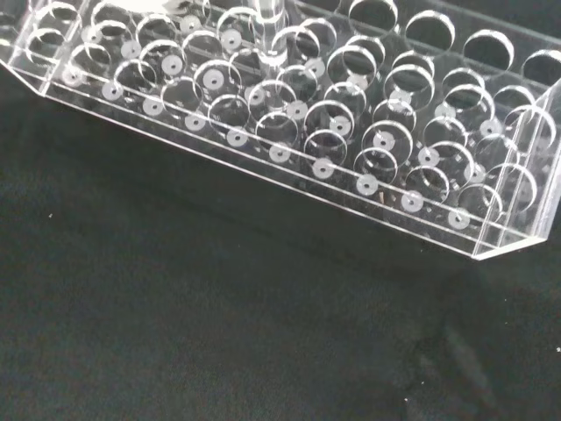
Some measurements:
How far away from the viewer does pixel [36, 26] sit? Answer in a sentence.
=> Its depth is about 25.9 centimetres.
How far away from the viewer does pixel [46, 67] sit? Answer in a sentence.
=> Its depth is about 28.0 centimetres.
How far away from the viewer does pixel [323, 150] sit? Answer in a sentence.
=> Its depth is about 27.6 centimetres.
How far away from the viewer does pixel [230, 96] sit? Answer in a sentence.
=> Its depth is about 28.3 centimetres.
